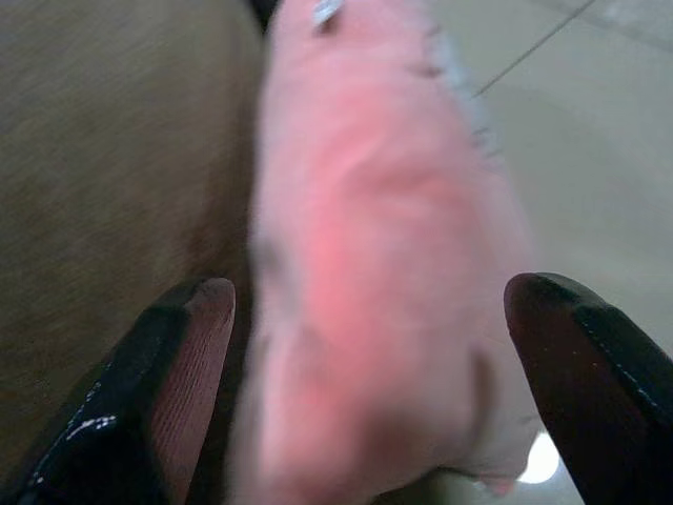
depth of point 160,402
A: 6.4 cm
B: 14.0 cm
A
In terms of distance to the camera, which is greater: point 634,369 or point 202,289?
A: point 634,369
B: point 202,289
B
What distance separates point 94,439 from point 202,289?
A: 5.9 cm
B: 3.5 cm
B
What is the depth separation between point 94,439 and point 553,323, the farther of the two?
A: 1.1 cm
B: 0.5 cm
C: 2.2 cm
C
